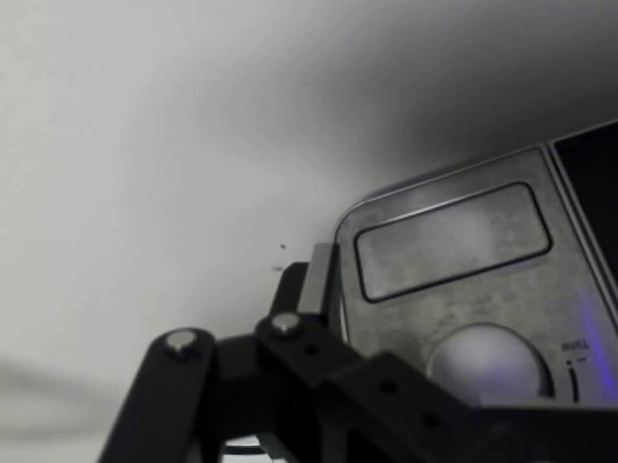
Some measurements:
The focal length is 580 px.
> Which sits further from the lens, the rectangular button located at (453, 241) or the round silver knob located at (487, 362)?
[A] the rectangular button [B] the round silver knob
[A] the rectangular button
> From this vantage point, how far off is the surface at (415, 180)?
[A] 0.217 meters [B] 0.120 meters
[A] 0.217 meters
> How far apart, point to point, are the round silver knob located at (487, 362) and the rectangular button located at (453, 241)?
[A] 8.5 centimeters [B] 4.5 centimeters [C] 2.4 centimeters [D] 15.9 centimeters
[B] 4.5 centimeters
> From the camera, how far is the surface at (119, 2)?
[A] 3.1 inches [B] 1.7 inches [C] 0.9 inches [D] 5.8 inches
[D] 5.8 inches
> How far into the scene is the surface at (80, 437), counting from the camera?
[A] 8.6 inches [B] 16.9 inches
[B] 16.9 inches
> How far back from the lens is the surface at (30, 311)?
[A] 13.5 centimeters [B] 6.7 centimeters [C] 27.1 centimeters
[C] 27.1 centimeters
